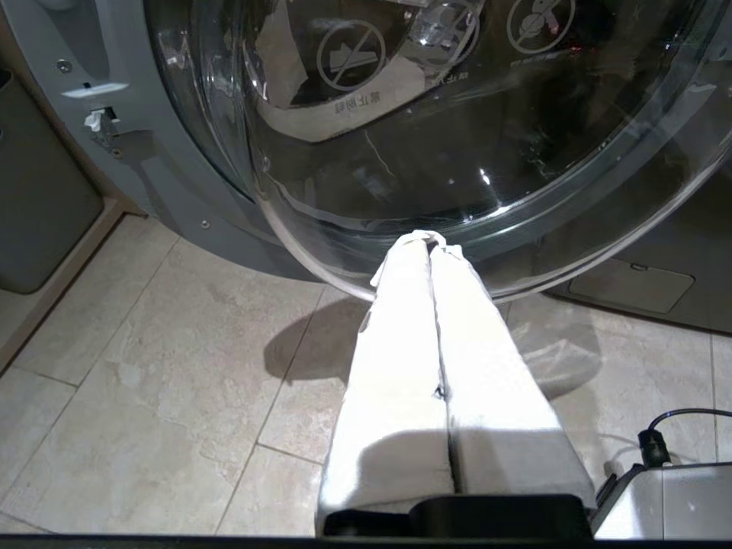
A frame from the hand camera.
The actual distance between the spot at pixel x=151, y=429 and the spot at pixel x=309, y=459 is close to 27 centimetres.
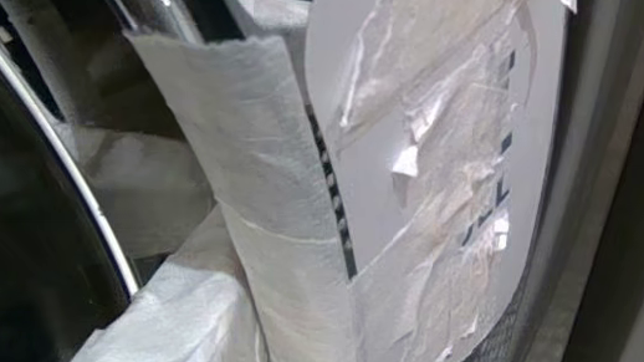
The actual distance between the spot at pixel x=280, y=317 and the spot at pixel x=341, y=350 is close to 1 centimetre.
